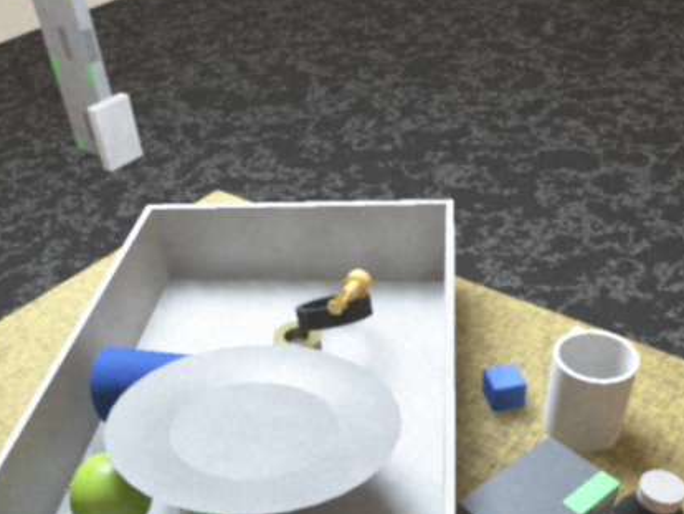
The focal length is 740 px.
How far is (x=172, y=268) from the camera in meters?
1.04

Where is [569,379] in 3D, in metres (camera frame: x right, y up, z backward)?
(0.213, -0.116, -0.710)

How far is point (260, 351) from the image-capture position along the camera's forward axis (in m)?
0.77

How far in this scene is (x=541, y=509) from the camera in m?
0.60

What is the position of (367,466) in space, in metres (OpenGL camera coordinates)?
(0.021, -0.171, -0.590)

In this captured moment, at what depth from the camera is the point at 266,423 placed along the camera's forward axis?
0.66m

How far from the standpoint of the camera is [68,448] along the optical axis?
73.7 cm

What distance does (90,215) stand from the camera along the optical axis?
109.88 inches

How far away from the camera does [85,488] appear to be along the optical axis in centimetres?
60.4

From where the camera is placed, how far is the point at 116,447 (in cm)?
60.9

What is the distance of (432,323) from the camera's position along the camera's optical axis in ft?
3.04

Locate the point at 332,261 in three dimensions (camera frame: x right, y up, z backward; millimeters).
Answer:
(-13, -8, -1001)
